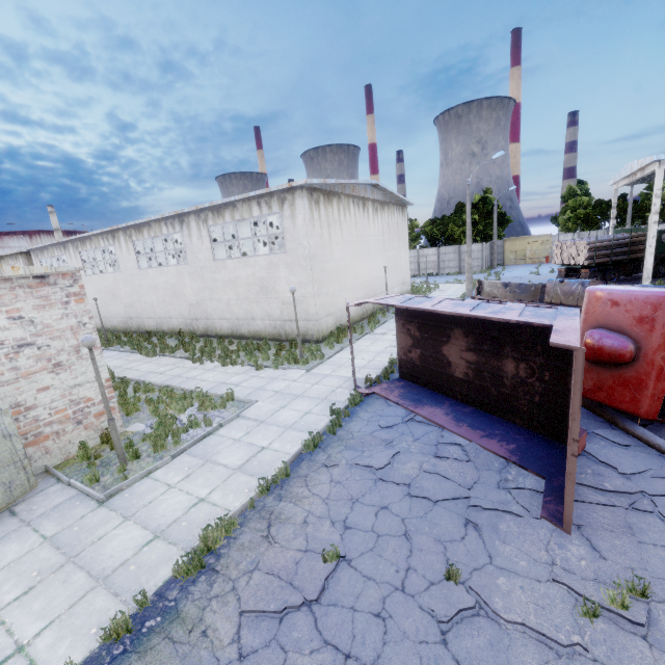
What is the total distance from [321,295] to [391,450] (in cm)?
1123

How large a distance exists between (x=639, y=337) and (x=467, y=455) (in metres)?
4.52

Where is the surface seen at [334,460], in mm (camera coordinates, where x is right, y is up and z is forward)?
(36, -2996, 7762)

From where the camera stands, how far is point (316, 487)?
6.98 meters

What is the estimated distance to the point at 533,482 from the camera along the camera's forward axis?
641 cm

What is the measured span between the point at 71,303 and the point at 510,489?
11553 mm

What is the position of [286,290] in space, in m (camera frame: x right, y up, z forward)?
(-2.52, 2.29, 18.09)

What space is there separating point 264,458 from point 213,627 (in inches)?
149

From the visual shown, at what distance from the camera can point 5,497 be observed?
7.16 m

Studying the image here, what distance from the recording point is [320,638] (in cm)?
425

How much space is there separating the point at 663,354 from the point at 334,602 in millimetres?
7981

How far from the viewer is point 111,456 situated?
29.7ft

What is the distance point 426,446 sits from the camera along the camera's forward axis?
7.99 metres

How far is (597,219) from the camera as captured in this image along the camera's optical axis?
147 ft

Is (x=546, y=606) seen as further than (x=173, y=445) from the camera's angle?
No

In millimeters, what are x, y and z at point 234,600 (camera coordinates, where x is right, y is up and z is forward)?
(-1433, -3904, 4852)

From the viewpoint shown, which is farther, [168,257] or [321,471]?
[168,257]

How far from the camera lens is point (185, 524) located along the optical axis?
638 cm

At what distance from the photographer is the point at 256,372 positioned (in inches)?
571

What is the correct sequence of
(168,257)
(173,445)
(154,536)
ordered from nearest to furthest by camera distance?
(154,536)
(173,445)
(168,257)

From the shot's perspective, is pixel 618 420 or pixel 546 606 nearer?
pixel 546 606

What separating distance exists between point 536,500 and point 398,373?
692 cm

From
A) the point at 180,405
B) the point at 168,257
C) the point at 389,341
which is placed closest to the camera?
the point at 180,405
